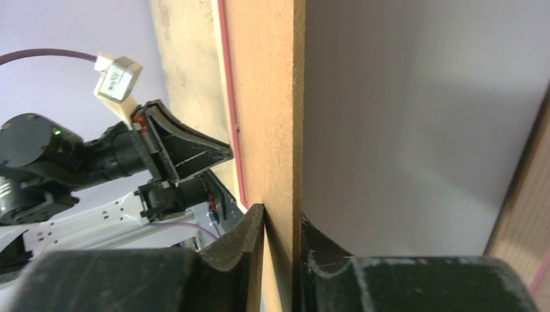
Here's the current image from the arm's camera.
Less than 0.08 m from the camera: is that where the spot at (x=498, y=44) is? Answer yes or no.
No

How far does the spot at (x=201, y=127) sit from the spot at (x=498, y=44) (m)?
0.544 m

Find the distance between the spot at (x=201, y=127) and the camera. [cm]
59.7 cm

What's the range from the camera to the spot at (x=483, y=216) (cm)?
14.6 cm

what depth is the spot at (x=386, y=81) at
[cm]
17.5 cm

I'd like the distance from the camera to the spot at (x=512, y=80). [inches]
4.7 in

